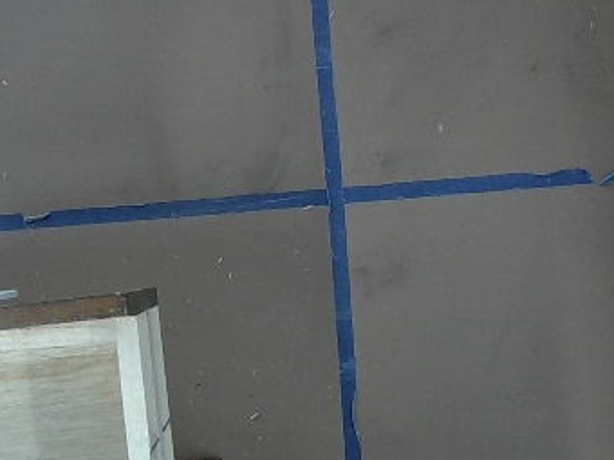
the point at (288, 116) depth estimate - 0.508 meters
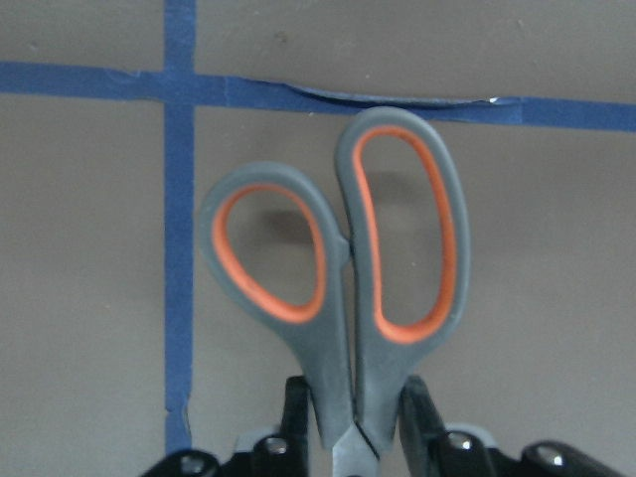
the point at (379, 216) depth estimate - 0.167 meters
